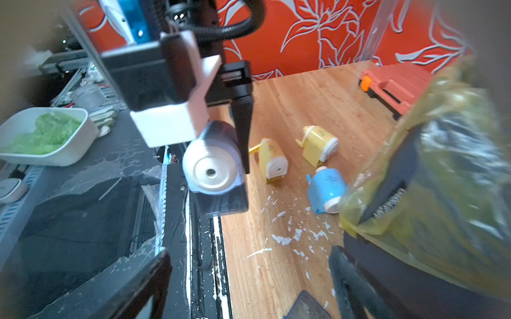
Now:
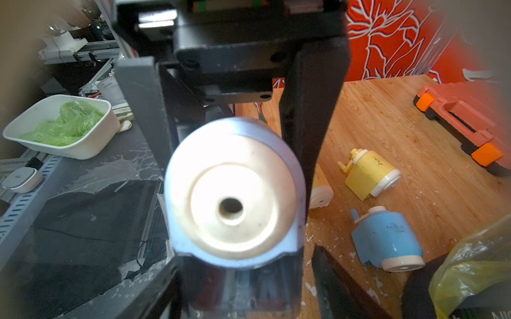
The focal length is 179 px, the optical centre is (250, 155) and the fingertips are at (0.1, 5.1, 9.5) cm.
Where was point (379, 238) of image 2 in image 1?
[320, 188]
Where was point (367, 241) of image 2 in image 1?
[315, 194]
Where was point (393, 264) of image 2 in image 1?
[330, 204]
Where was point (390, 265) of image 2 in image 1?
[328, 206]
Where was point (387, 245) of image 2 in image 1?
[325, 192]
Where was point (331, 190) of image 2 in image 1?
[285, 160]
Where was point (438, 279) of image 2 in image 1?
[345, 201]
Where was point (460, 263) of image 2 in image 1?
[358, 187]
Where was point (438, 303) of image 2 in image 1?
[345, 216]
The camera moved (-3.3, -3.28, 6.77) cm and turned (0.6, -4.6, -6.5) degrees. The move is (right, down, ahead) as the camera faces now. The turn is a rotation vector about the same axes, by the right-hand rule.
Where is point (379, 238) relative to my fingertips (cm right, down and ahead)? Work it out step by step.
In image 1: (320, 188)
Lens distortion: small
With the camera's turn undone = (320, 188) rotated by (-0.6, 4.6, 6.5) degrees = (333, 200)
Shift in x = 333 - 379 = -46 px
Pixels from centre = 333 - 250 = 83 px
Depth = (focal length * move right - pixels from centre * move ahead) / shift = (179 * (-3.3) - 83 * 6.77) / (-46) = (-590.7 - 561.91) / (-46) = -1152.61 / (-46) = 25.1 cm
Right of the camera: about 18.2 cm
Down from the camera: about 10.8 cm
Offset = (right, down, depth) - fingertips = (18.2, 10.8, 25.1) - (0.1, 5.1, 9.5) = (18.1, 5.7, 15.6) cm
Between the fingers? no
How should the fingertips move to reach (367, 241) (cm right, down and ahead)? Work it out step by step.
In image 1: (315, 194)
Lens distortion: small
With the camera's turn undone = (315, 194) rotated by (-0.6, 4.6, 6.5) degrees = (327, 205)
Shift in x = 327 - 367 = -40 px
Pixels from centre = 327 - 250 = 77 px
Depth = (focal length * move right - pixels from centre * move ahead) / shift = (179 * (-3.3) - 77 * 6.77) / (-40) = (-590.7 - 521.29) / (-40) = -1111.99 / (-40) = 27.8 cm
Right of the camera: about 18.4 cm
Down from the camera: about 12.5 cm
Offset = (right, down, depth) - fingertips = (18.4, 12.5, 27.8) - (0.1, 5.1, 9.5) = (18.3, 7.4, 18.3) cm
Between the fingers? no
